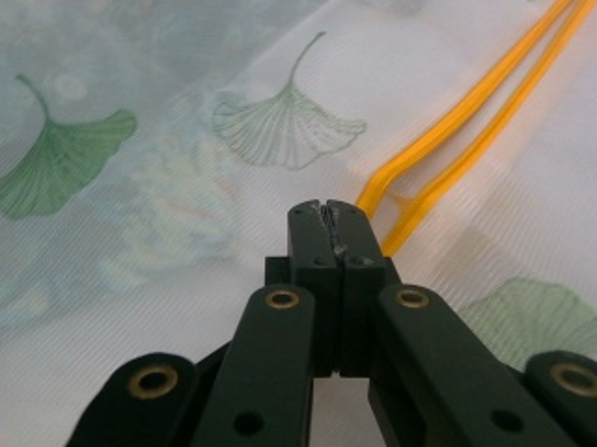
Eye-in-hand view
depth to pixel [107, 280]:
0.128 meters
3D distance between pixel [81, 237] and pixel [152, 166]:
0.033 meters
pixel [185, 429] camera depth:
0.053 meters
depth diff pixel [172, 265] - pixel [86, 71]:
-0.034 meters
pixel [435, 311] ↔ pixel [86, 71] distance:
0.161 meters
